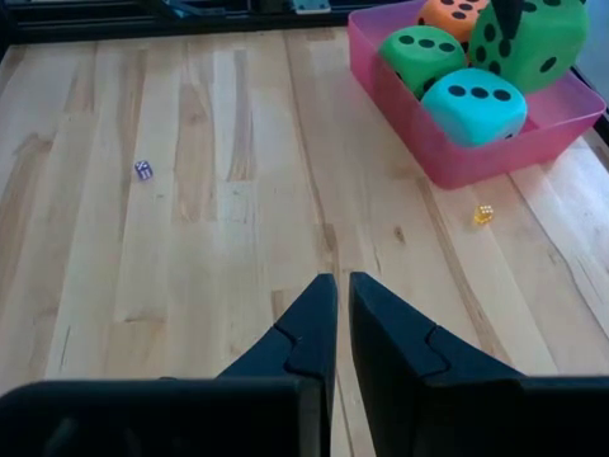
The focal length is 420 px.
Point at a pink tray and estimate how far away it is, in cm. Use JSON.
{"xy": [567, 107], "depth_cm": 45.3}
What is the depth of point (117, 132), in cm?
46.5
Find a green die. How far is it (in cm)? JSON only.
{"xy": [420, 50], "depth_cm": 43.3}
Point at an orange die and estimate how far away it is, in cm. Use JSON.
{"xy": [457, 19], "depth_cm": 46.0}
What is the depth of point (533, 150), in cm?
42.4
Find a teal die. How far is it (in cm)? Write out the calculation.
Pixel: (473, 103)
Opposite edges: (450, 74), (504, 137)
Apparent span = √((504 - 450)² + (137 - 74)²) = 83 px
Real span ≈ 8.2 cm
Depth = focal length × real span / apparent span = 420 × 8.2 / 83 = 41.5 cm
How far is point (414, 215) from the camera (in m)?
0.412
